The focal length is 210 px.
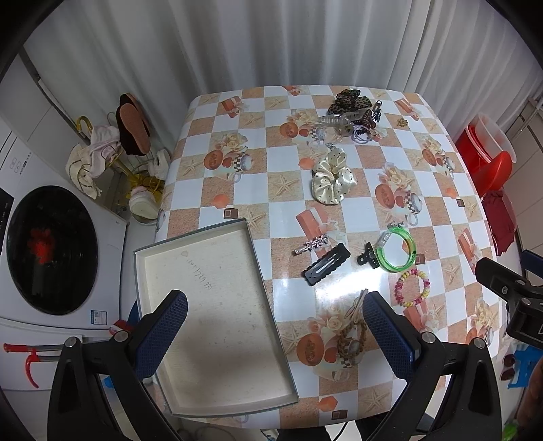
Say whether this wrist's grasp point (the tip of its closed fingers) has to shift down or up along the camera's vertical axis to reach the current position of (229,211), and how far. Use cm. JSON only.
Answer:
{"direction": "up", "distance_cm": 6.9}

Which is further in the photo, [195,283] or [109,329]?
[109,329]

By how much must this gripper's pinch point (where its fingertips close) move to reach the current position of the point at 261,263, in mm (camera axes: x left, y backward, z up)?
(19, -190, -15)

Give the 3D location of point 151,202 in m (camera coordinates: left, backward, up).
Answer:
(0.550, -0.825, 0.134)

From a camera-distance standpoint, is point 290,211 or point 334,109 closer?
point 290,211

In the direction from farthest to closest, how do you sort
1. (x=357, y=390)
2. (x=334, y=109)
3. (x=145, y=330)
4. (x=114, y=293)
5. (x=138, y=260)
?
1. (x=114, y=293)
2. (x=334, y=109)
3. (x=138, y=260)
4. (x=357, y=390)
5. (x=145, y=330)

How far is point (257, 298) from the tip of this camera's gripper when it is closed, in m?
0.181

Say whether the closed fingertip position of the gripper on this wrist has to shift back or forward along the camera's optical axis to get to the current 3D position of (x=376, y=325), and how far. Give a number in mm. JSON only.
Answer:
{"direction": "back", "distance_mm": 42}

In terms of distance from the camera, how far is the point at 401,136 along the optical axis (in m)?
0.408

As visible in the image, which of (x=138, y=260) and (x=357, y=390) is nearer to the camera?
(x=357, y=390)

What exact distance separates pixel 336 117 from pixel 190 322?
19.58 inches

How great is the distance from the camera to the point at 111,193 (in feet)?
3.371

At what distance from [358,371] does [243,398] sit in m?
0.181

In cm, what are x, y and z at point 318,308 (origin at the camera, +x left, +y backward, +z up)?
(-6.7, -29.3, -11.5)

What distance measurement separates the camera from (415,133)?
1.350 feet

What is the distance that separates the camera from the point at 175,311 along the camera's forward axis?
0.303 ft

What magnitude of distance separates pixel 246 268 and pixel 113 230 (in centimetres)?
92.0

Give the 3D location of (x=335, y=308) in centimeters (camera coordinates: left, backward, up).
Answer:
(-9.3, -29.2, -11.5)

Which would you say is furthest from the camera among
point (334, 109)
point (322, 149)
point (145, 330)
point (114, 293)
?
point (114, 293)

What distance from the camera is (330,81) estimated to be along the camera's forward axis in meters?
0.612

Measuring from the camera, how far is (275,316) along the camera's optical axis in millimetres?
292

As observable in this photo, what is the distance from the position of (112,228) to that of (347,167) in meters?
1.055

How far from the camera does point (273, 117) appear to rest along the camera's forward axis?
0.438 meters

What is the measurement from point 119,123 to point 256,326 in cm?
76.1

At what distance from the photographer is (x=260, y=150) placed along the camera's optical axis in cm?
40.0

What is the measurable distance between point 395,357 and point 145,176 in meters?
1.214

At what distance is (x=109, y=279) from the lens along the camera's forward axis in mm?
753
